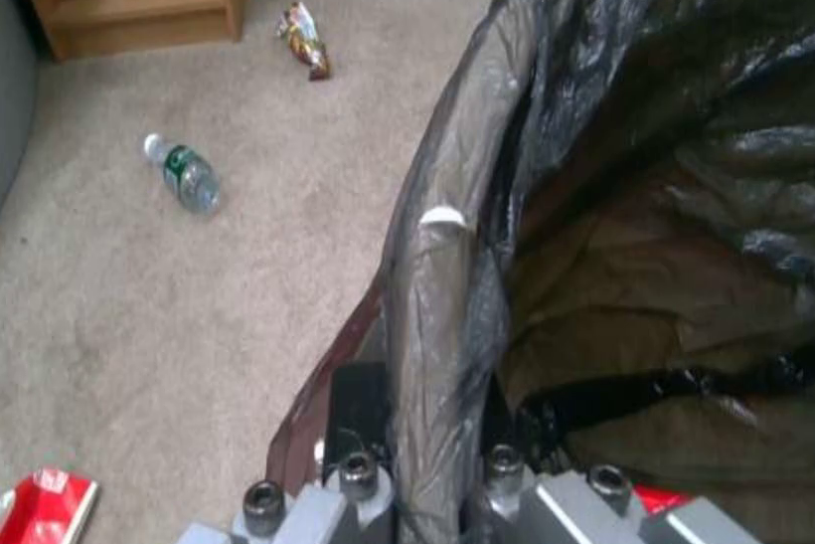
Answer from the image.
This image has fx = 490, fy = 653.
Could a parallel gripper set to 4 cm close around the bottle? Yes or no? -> No.
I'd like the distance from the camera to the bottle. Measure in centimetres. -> 71.9 cm.
